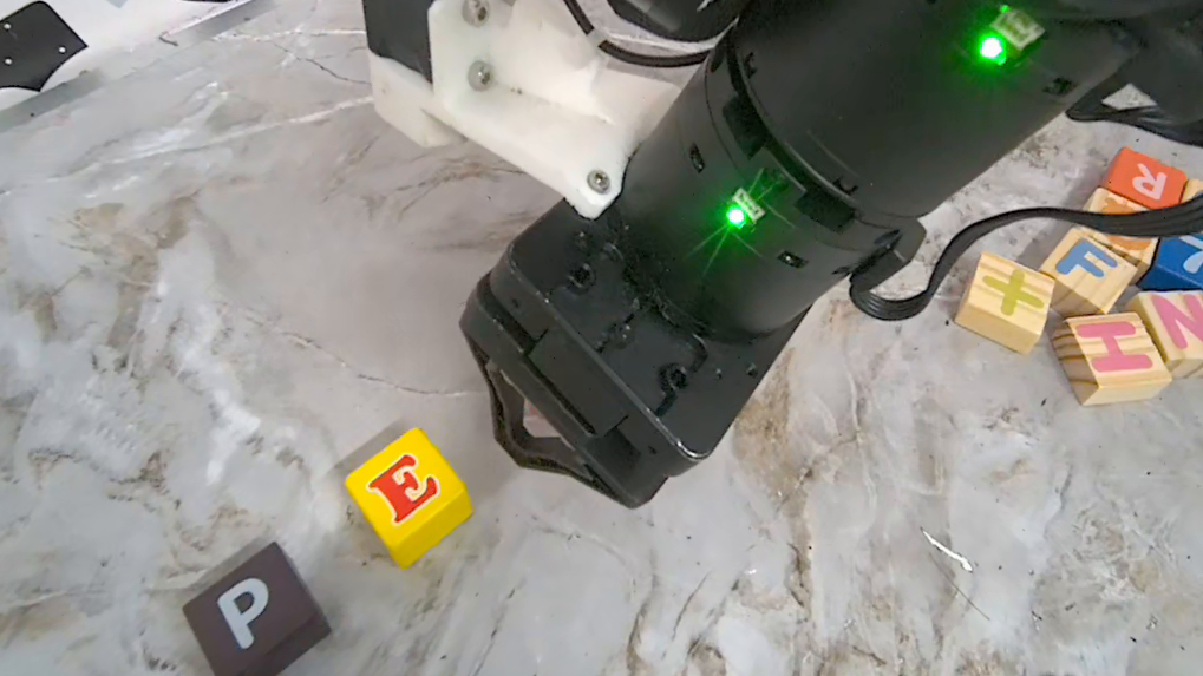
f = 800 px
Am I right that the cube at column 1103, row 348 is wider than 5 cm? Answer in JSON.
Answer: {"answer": false}
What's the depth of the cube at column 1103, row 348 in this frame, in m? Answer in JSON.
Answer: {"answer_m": 0.304}
